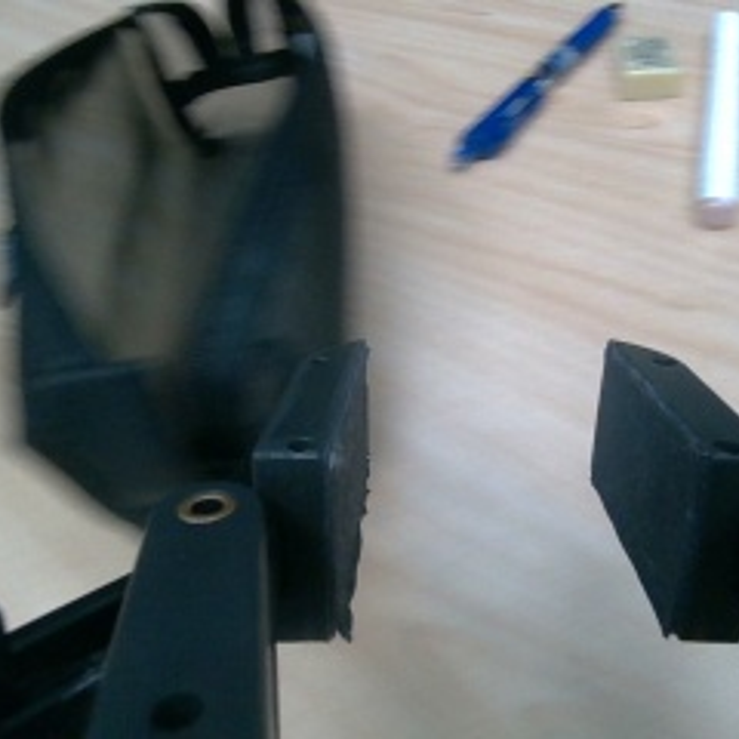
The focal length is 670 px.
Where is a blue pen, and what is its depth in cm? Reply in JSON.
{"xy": [488, 133], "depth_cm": 26.8}
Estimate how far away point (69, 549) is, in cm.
17.9
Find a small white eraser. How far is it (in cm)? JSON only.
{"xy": [648, 66], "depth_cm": 28.0}
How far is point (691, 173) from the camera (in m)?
0.252
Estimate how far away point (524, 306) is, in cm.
21.8
